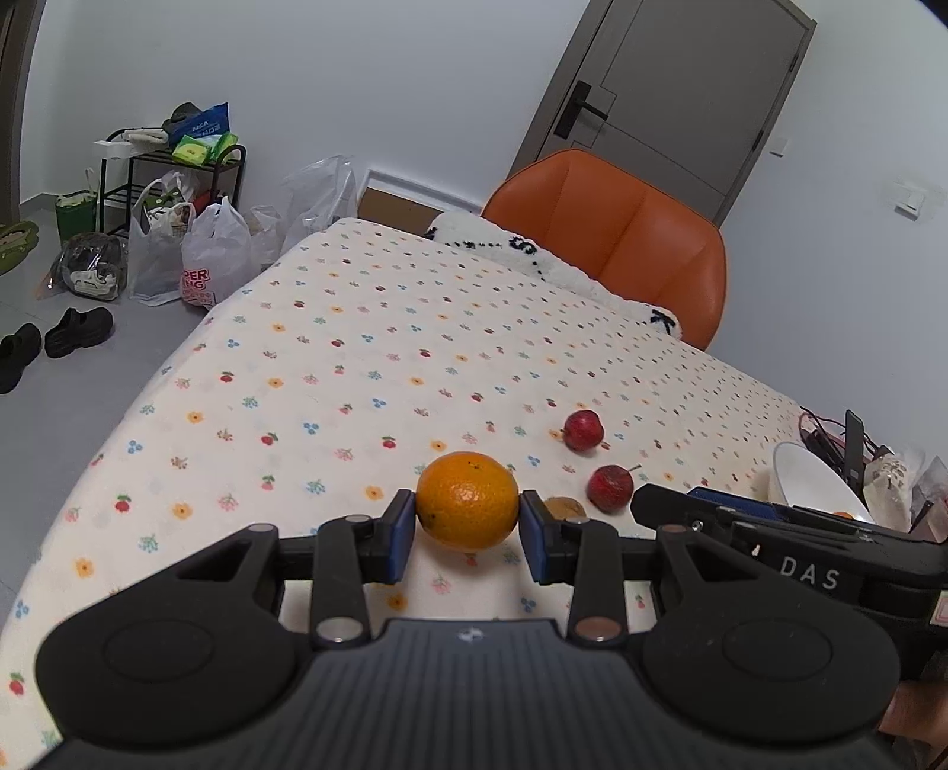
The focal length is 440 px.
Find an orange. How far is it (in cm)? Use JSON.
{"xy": [466, 496], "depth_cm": 14.3}
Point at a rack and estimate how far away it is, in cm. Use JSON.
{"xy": [126, 193], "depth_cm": 134.1}
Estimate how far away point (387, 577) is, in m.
0.104
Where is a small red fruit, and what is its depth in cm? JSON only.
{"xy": [584, 431], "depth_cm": 24.9}
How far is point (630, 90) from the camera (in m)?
1.240
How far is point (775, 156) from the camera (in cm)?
122.1
